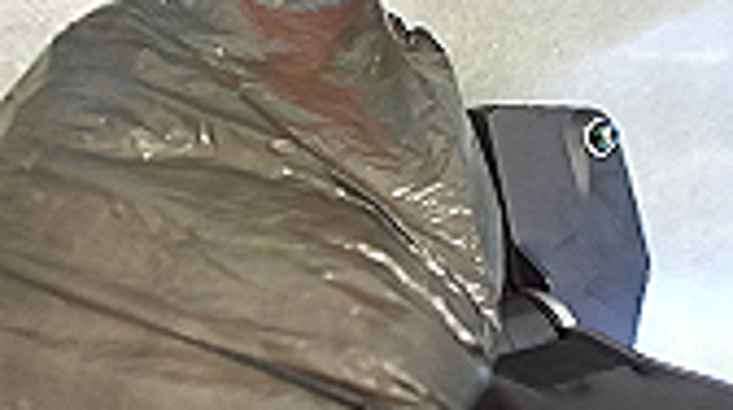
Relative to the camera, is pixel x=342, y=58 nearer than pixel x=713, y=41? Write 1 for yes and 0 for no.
1
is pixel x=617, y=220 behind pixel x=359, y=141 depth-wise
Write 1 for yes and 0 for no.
1
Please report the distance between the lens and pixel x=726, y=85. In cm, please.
116.0 centimetres
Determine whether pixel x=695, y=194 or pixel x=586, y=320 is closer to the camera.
Pixel x=586, y=320
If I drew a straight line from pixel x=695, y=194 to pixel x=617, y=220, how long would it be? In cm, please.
80.2 centimetres
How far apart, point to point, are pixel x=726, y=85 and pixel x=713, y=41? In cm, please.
13.3 centimetres
